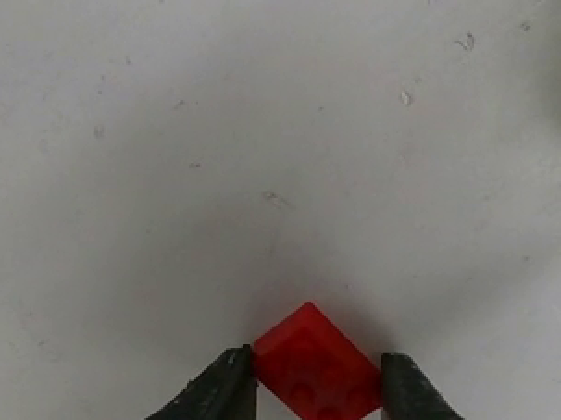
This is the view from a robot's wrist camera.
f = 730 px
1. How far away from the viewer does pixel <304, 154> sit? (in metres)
0.132 m
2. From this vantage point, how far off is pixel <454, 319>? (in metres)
0.140 m
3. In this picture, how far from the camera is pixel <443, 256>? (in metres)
0.136 m
